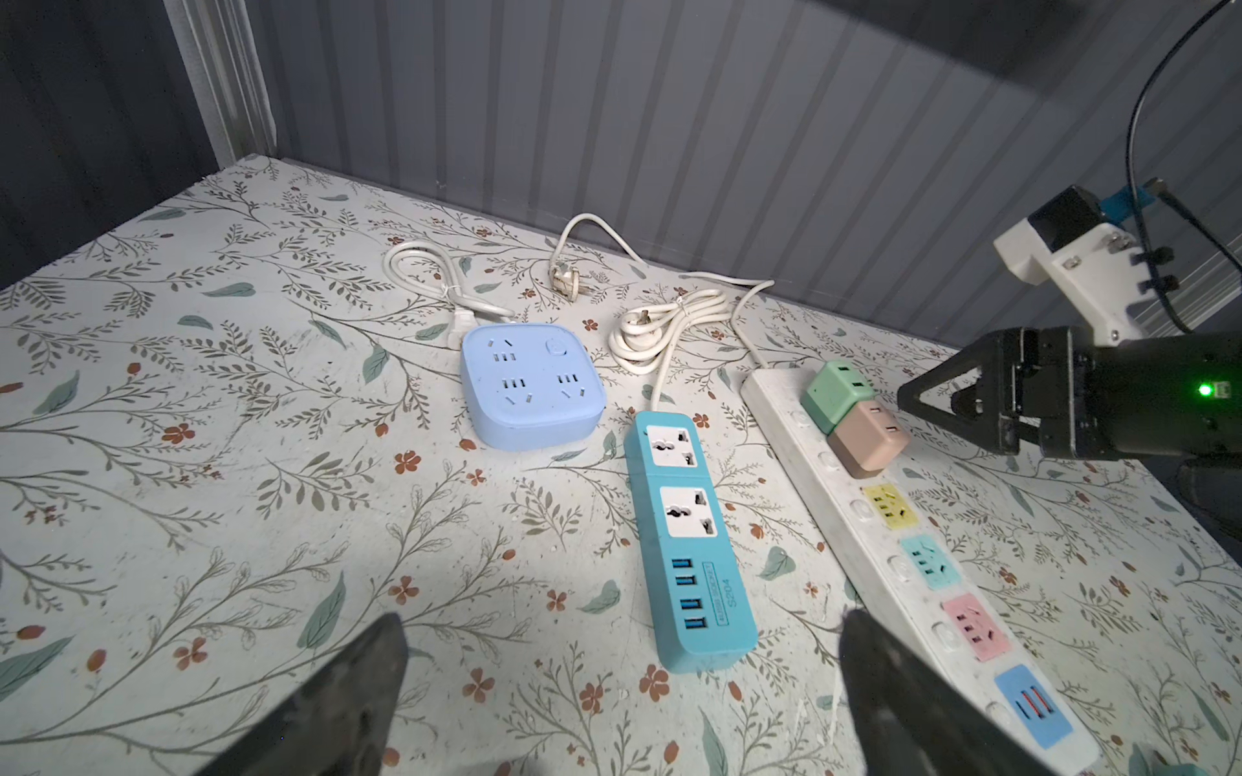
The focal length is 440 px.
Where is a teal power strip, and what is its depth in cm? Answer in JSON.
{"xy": [700, 607], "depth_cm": 24.5}
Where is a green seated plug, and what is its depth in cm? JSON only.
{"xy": [838, 386], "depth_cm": 35.4}
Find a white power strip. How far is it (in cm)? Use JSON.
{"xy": [894, 572], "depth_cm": 29.5}
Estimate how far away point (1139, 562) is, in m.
0.417
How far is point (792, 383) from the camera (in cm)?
41.0
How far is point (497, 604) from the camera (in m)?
0.245
